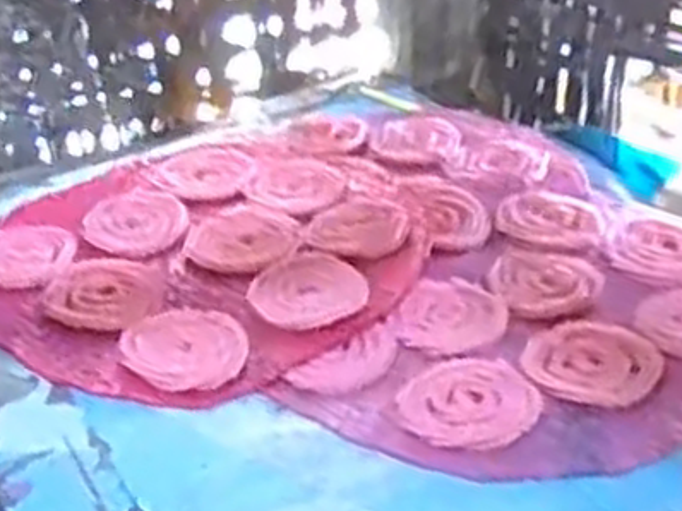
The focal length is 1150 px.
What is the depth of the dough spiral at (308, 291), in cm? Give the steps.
Endpoints: (246, 292), (370, 291)
True span ≈ 8.6 cm
Span in pixels = √((370 - 246)² + (292 - 291)²) = 124 px
Distance = focal length · true span / span in pixels = 1150 · 8.6 / 124 = 79.8 cm
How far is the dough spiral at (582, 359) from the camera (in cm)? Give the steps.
Endpoints: (521, 352), (662, 376)
True span ≈ 9.0 cm
Span in pixels = √((662 - 521)² + (376 - 352)²) = 143 px
Distance = focal length · true span / span in pixels = 1150 · 9.0 / 143 = 72.4 cm
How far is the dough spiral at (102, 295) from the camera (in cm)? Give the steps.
Endpoints: (42, 292), (163, 299)
True span ≈ 8.9 cm
Span in pixels = √((163 - 42)² + (299 - 292)²) = 121 px
Distance = focal length · true span / span in pixels = 1150 · 8.9 / 121 = 84.6 cm
